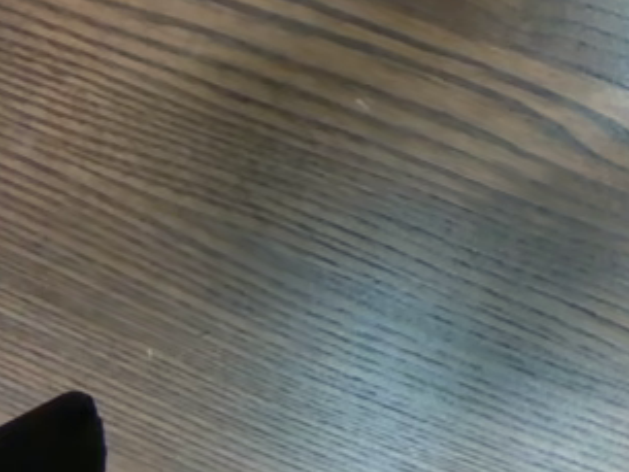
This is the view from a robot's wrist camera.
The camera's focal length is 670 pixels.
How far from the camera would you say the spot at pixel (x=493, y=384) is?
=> approx. 180 mm
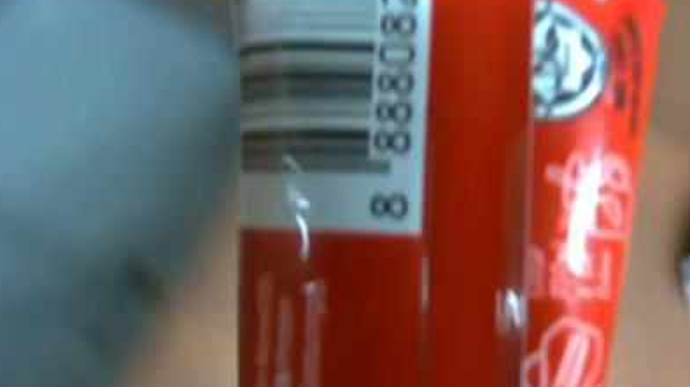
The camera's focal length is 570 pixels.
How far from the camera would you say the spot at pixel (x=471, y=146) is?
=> approx. 62 mm
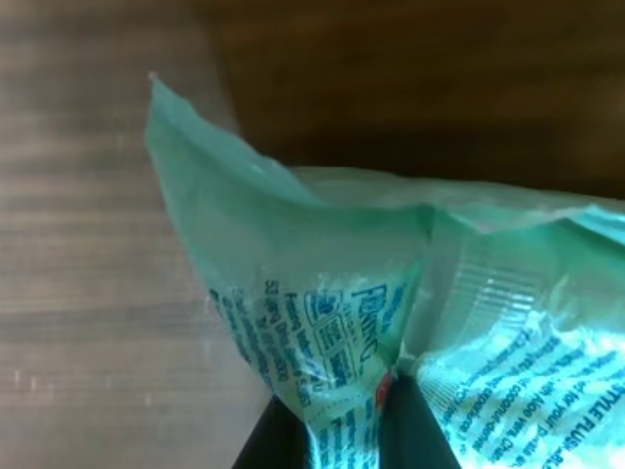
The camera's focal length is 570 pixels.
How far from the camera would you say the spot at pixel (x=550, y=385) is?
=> approx. 84 mm
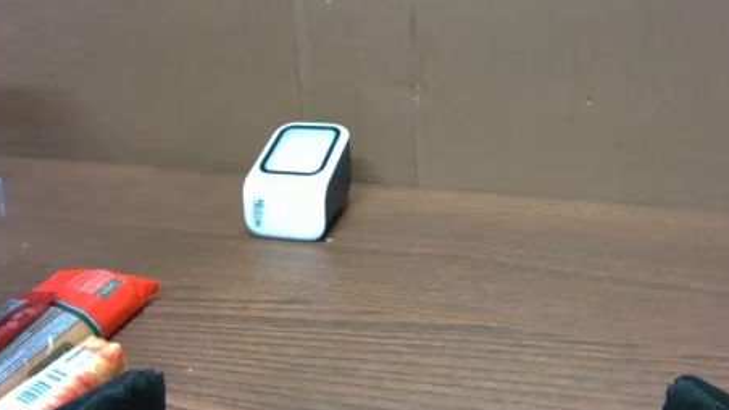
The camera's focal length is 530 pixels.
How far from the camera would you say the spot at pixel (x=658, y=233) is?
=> approx. 509 mm
